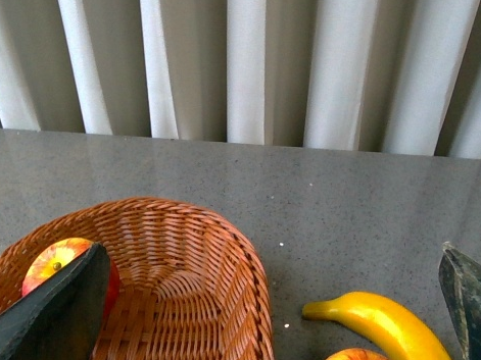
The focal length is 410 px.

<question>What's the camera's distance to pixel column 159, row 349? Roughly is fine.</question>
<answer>Approx. 33 centimetres.</answer>
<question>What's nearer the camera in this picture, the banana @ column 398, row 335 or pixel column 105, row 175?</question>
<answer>The banana @ column 398, row 335.</answer>
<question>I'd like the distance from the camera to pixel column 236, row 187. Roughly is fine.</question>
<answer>Approx. 57 centimetres.</answer>
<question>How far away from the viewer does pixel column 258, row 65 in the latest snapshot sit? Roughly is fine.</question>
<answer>Approx. 59 centimetres.</answer>
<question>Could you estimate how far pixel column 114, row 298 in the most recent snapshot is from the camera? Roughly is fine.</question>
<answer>Approx. 34 centimetres.</answer>
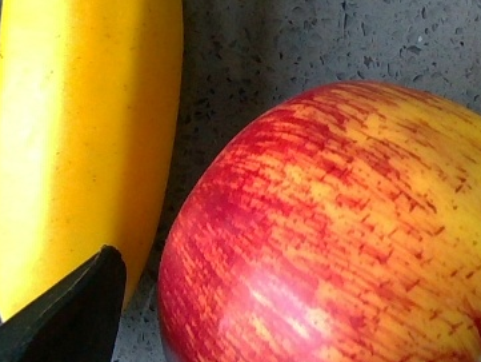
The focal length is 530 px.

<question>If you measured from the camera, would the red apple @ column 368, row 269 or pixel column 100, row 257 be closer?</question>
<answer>The red apple @ column 368, row 269.</answer>
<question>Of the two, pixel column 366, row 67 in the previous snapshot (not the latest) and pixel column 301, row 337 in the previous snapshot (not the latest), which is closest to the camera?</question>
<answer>Pixel column 301, row 337 in the previous snapshot (not the latest).</answer>
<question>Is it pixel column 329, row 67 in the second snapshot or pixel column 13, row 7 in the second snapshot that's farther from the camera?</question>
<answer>Pixel column 329, row 67 in the second snapshot.</answer>
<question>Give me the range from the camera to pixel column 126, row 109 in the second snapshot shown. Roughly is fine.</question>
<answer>Approx. 11 centimetres.</answer>
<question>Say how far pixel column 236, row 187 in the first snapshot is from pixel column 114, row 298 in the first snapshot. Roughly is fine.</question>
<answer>Approx. 26 centimetres.</answer>
